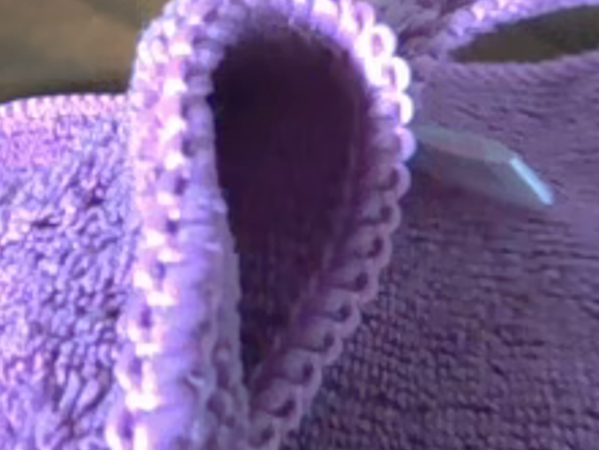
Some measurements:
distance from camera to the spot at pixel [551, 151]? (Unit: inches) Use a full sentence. The z-distance from the camera to the spot at pixel [551, 151] is 5.8 in.
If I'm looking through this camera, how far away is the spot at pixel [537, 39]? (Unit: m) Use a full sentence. The spot at pixel [537, 39] has a depth from the camera of 0.156 m.
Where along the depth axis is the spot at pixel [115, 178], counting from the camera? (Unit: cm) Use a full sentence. Seen from the camera, the spot at pixel [115, 178] lies at a depth of 9.3 cm.
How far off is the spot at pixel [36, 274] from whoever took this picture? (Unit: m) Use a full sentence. Along the camera's viewing axis, the spot at pixel [36, 274] is 0.092 m out.
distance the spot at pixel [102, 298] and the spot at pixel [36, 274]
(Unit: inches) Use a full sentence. distance from the spot at pixel [102, 298] to the spot at pixel [36, 274] is roughly 0.5 in
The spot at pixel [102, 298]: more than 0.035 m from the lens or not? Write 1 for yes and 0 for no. 1
